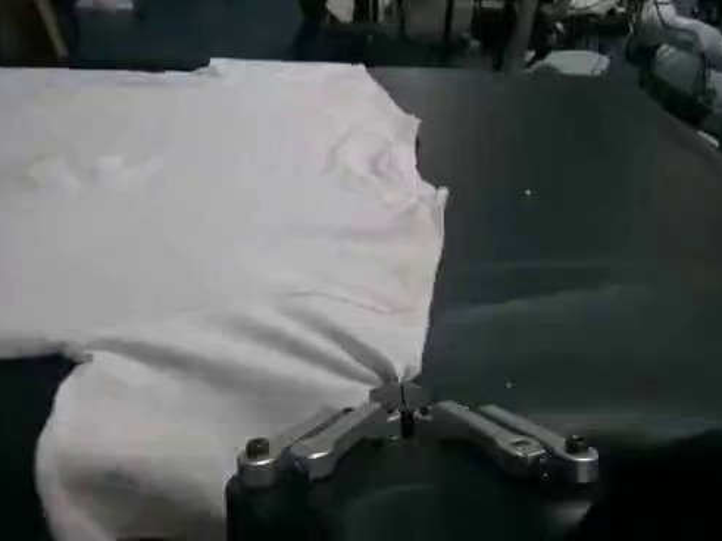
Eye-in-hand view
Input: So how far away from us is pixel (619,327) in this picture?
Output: Pixel (619,327) sits about 0.303 m away.
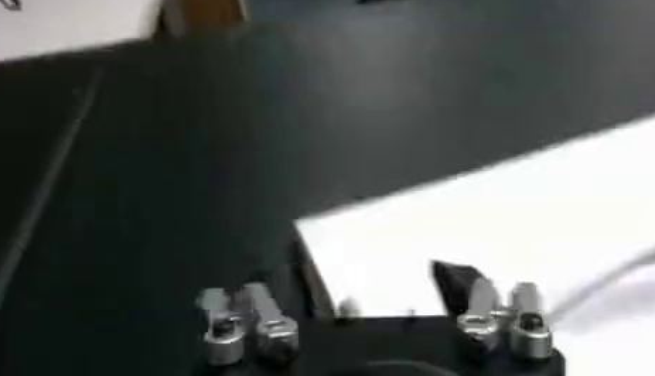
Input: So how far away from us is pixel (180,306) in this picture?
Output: Pixel (180,306) sits about 0.294 m away.
